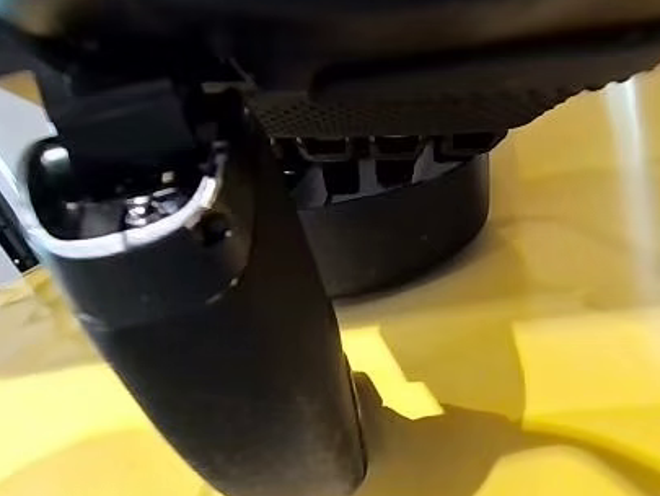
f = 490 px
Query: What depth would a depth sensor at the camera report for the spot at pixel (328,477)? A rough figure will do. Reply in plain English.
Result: Estimated at 9 cm.
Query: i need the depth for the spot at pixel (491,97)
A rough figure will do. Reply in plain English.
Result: Somewhere near 7 cm.
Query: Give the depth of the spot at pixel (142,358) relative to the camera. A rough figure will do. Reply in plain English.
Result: It's roughly 7 cm from the lens.
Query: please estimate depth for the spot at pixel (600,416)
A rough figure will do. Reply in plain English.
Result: About 12 cm from the camera.
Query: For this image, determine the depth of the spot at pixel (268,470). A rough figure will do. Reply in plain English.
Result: Roughly 8 cm.
